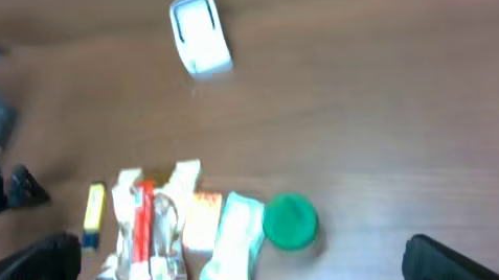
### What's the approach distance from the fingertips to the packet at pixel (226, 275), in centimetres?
26.2 centimetres.

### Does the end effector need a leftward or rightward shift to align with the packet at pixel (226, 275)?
Left.

